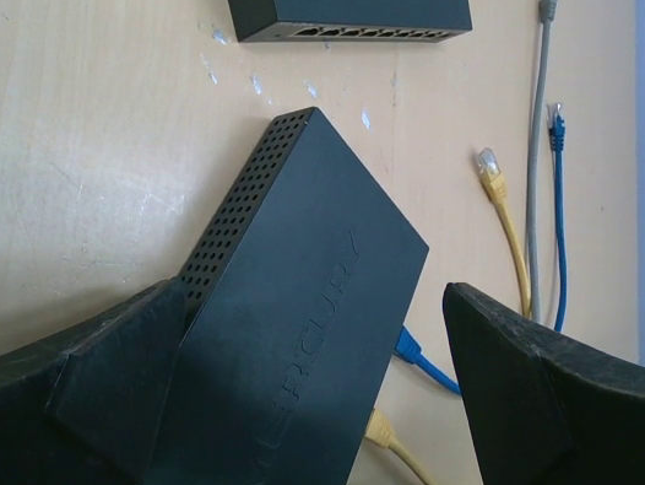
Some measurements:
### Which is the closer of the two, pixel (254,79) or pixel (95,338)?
pixel (95,338)

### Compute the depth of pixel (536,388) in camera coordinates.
8.5cm

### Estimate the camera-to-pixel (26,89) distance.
13.6cm

